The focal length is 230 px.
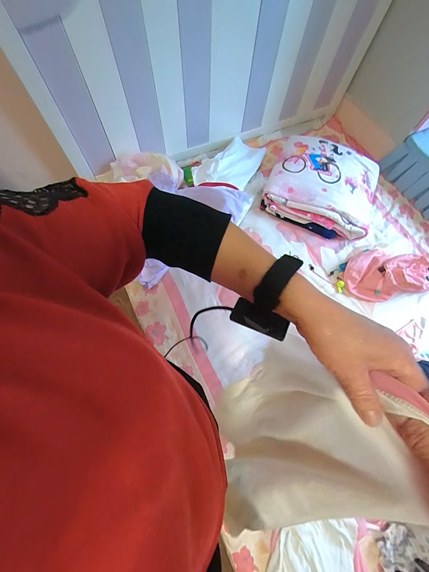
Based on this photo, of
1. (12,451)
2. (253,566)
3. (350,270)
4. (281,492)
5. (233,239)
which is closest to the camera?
(12,451)

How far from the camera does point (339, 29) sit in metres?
1.087

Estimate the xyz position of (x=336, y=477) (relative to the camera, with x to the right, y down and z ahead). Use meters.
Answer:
(0.120, 0.188, 0.228)

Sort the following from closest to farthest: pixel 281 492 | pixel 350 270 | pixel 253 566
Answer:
pixel 281 492
pixel 253 566
pixel 350 270

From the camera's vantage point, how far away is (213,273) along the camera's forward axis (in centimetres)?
25.8

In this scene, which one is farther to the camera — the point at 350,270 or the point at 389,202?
the point at 389,202

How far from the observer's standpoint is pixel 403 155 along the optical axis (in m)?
1.246

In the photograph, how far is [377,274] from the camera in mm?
973

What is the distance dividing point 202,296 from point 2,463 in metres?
0.851

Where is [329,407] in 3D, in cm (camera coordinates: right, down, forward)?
(11.9, 12.5, 23.9)

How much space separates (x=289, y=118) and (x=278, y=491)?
1.694 m

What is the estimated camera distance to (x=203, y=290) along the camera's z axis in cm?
96.3

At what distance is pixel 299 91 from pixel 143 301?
1385 mm

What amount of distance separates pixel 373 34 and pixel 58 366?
75.28 inches

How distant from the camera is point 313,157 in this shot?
116.4 centimetres

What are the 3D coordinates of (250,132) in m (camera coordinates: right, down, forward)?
(0.209, -0.897, 1.351)

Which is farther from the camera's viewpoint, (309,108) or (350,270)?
(309,108)

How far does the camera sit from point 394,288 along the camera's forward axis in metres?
0.952

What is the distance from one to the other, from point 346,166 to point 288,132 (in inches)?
19.10

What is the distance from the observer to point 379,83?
1359 millimetres

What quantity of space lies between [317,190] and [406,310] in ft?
2.194

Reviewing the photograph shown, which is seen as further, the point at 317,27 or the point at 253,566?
the point at 317,27

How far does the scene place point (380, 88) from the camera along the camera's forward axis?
4.526 ft
